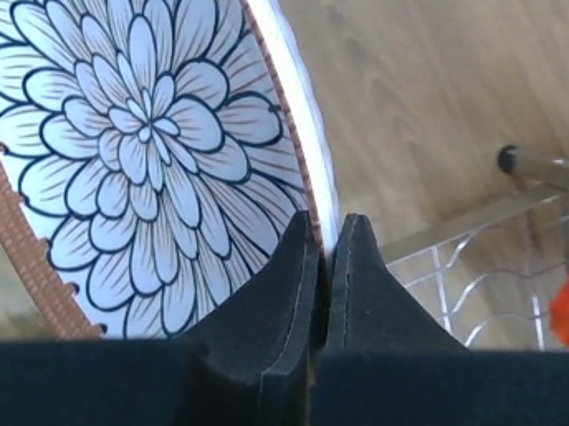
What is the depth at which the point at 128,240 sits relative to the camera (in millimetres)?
250

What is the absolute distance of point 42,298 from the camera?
0.884 feet

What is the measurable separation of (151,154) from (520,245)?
1.354ft

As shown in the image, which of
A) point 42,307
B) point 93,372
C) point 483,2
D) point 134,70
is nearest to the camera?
point 93,372

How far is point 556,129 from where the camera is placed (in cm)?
53.5

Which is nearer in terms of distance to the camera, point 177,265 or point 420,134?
point 177,265

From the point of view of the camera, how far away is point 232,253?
205mm

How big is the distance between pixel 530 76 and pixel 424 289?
0.198 meters

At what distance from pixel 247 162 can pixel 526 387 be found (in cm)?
15.5

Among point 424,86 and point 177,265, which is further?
point 424,86

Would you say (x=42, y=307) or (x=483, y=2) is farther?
(x=483, y=2)

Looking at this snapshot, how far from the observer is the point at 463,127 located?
503mm

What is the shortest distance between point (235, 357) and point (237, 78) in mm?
113

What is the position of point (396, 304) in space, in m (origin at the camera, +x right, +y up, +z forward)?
(0.016, -0.013, 0.093)

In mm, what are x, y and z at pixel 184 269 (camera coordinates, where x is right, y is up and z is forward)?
(-34, -19, 230)

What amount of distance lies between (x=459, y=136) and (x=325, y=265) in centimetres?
41.6

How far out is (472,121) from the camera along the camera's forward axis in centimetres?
50.5

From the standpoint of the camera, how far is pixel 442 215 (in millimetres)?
517

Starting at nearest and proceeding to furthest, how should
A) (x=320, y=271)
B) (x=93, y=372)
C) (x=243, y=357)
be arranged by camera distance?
(x=93, y=372) < (x=243, y=357) < (x=320, y=271)

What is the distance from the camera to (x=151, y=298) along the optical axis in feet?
0.807

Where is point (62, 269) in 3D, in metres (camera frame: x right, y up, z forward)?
(-0.087, -0.022, 0.271)

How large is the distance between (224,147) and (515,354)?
0.163 metres

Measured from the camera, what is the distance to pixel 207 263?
0.219 m
